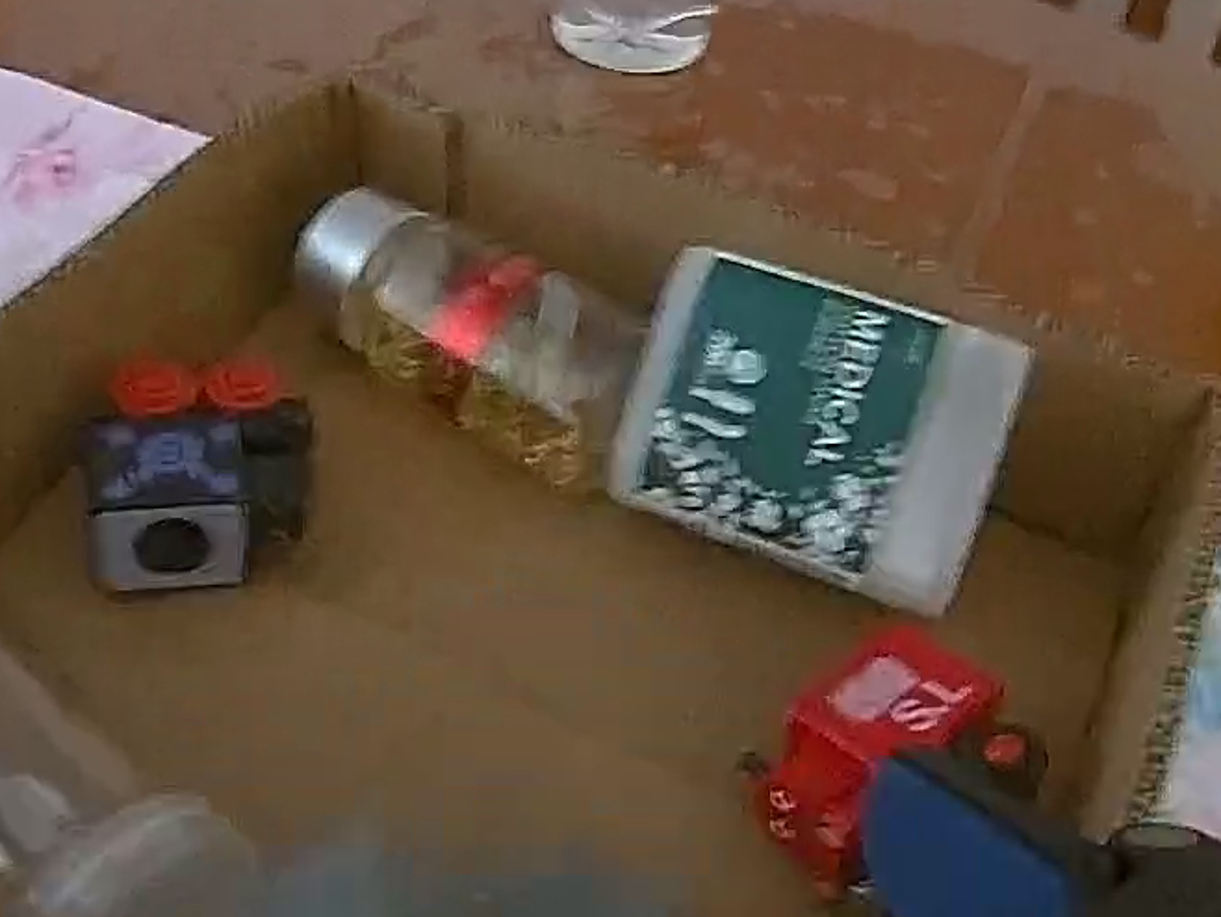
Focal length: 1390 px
For a grab at the centre of this view, which way should the robot correct to get the white green-labelled bottle near (819, 444), right or left?
(A) left (B) right
B
Which direction, right or left, would the white green-labelled bottle near (819, 444) need to go to end up on the other side of the capsule bottle near (453, 314) as seen by the camera?
(A) left (B) right
A
If I crop a thin strip at a time from the right side, which of the black cube toy near (186, 477) or the capsule bottle near (453, 314) stays in the picture longer?
(A) the black cube toy (B) the capsule bottle
A
